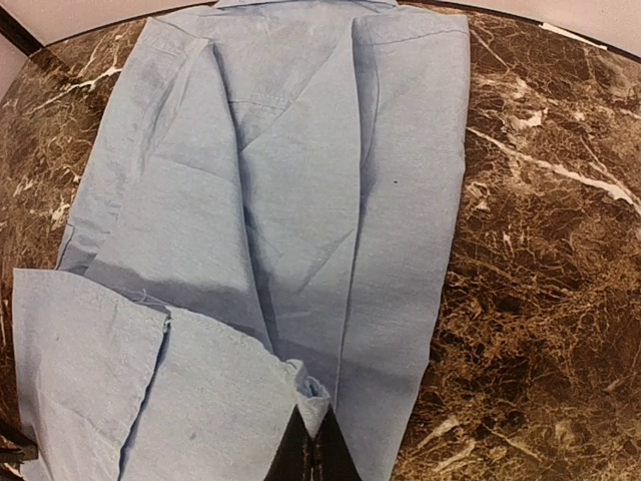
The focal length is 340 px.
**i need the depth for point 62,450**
approx. 16.2 cm

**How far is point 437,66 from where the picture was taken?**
approx. 17.9 cm

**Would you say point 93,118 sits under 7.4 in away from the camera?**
no

